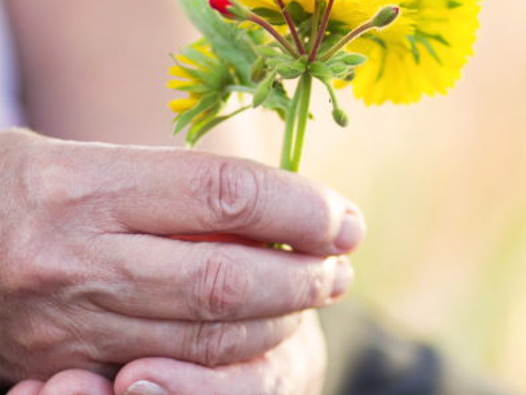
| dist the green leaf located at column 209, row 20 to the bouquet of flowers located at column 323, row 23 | 41 millimeters |
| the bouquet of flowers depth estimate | 233 millimeters |
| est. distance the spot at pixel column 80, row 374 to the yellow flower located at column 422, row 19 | 139 millimeters |
